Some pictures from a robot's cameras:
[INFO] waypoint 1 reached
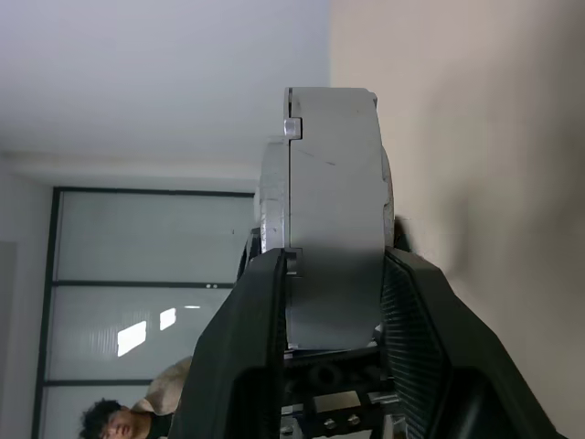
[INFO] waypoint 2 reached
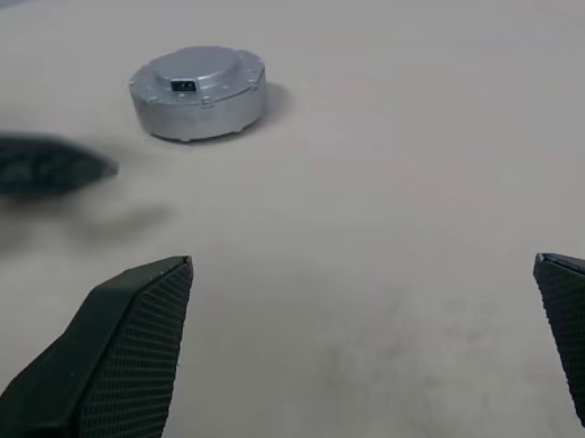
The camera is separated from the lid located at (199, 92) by 30.9 cm.
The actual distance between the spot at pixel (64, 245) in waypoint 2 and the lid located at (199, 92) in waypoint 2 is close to 11.8 cm.
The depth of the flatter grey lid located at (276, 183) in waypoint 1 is 9.9 cm.
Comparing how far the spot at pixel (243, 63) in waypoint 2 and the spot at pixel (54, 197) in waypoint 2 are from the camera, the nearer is the spot at pixel (54, 197) in waypoint 2.
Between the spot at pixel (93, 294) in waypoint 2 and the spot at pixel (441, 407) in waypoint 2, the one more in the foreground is the spot at pixel (93, 294) in waypoint 2.
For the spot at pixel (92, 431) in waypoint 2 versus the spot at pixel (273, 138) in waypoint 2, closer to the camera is the spot at pixel (92, 431) in waypoint 2.
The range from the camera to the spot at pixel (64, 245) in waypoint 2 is 25.7 cm.
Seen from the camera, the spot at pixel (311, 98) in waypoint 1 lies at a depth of 10.7 cm.
